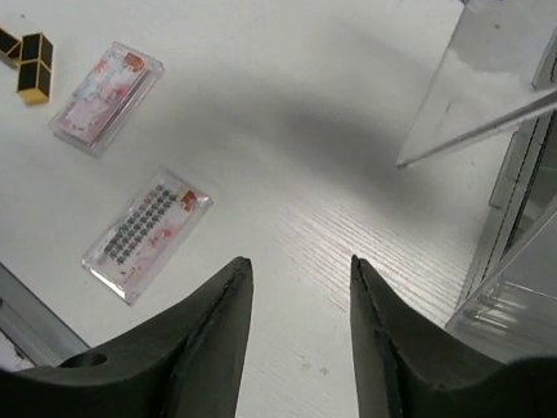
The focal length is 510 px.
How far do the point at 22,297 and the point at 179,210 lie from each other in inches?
6.42

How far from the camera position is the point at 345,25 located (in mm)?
525

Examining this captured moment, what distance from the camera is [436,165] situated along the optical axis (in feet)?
1.48

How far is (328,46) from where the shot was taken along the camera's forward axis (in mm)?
519

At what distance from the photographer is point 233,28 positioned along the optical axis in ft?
1.80

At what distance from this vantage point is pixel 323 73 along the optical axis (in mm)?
507

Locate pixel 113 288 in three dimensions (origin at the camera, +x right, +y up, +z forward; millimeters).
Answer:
(-147, -72, 465)

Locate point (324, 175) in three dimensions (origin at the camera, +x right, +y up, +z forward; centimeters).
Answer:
(4.4, 3.1, 46.7)

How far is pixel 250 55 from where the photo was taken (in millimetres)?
532

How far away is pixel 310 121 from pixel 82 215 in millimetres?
236

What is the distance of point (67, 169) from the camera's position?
0.52m

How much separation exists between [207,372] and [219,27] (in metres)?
0.52

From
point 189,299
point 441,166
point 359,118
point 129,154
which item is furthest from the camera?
point 129,154

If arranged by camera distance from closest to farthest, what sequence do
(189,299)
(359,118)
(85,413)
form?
1. (85,413)
2. (189,299)
3. (359,118)

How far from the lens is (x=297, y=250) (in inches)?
17.57

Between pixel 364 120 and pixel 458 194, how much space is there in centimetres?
11.5

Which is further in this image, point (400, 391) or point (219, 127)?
point (219, 127)

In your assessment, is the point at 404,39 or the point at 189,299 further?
the point at 404,39

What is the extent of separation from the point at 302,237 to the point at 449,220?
13.0 cm

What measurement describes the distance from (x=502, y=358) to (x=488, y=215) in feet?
0.40

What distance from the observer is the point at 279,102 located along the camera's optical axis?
0.50 metres

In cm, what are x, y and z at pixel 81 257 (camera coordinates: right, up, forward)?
(-18.1, -4.5, 48.2)

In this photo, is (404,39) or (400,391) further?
(404,39)
